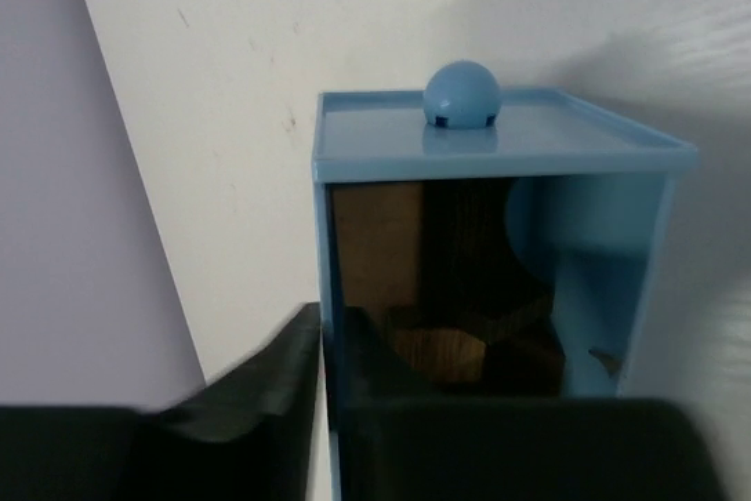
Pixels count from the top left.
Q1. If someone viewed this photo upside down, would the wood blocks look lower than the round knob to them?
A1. no

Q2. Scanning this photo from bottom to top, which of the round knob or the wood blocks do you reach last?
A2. the round knob

